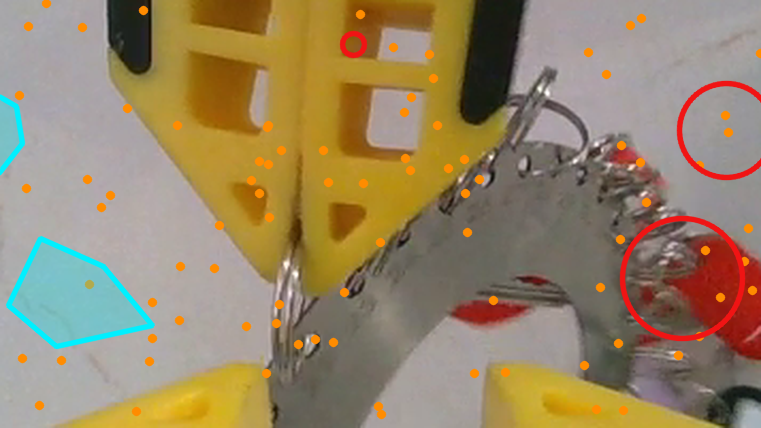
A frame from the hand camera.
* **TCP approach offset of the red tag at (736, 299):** 10.1 centimetres
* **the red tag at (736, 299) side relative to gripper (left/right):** right
